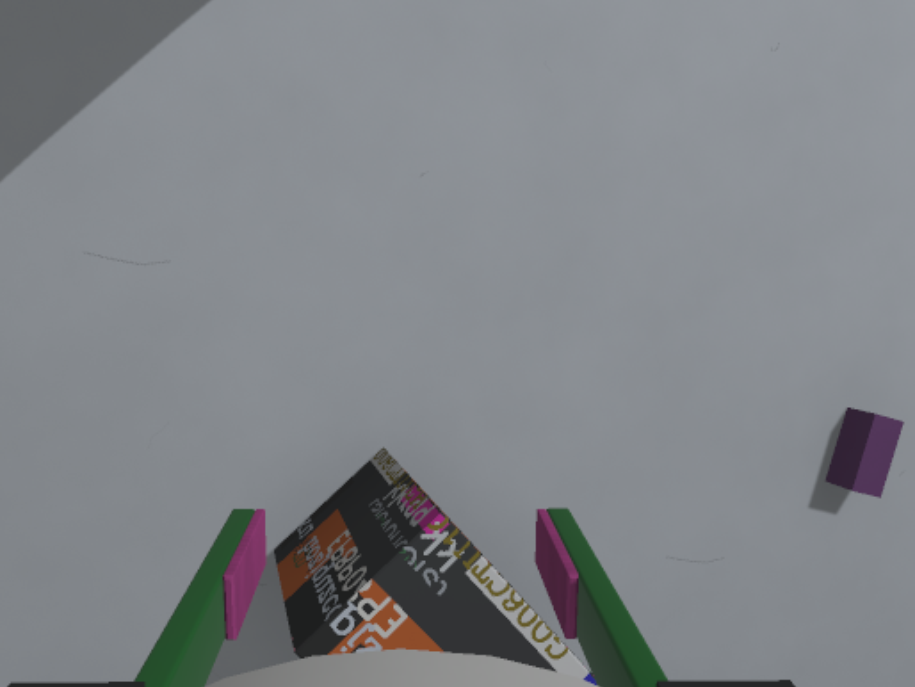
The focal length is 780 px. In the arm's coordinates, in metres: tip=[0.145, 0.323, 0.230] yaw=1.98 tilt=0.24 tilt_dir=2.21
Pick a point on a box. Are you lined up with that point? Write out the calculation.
Box: at (403, 581)
Where the gripper would land: (291, 373)
Error right in the image ~ 0.029 m
Error up in the image ~ -0.059 m
Image right, in the arm's axes = (cos(yaw), sin(yaw)) = (cos(1.98), sin(1.98)) = (-0.398, 0.917)
Image up, in the arm's axes = (-sin(yaw), cos(yaw)) = (-0.917, -0.398)
Move = error right * image right + error up * image up = 0.029 * (-0.398, 0.917) + (-0.059) * (-0.917, -0.398) = (0.043, 0.050) m
New position = tip + move = (0.145, 0.323) + (0.043, 0.050) = (0.188, 0.373) m
Length of the move = sqrt(0.043**2 + 0.050**2) = 0.066 m
Lined up (within 0.02 m)? 0.066 >= 0.02, so no
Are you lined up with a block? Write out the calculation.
Block: at (864, 452)
Where the gripper would land: (291, 373)
Error right in the image ~ 0.295 m
Error up in the image ~ -0.048 m
Image right, in the arm's axes = (cos(yaw), sin(yaw)) = (cos(1.98), sin(1.98)) = (-0.398, 0.917)
Image up, in the arm's axes = (-sin(yaw), cos(yaw)) = (-0.917, -0.398)
Move = error right * image right + error up * image up = 0.295 * (-0.398, 0.917) + (-0.048) * (-0.917, -0.398) = (-0.073, 0.290) m
New position = tip + move = (0.145, 0.323) + (-0.073, 0.290) = (0.072, 0.613) m
Length of the move = sqrt((-0.073)**2 + 0.290**2) = 0.299 m
Lined up (within 0.02 m)? 0.299 >= 0.02, so no
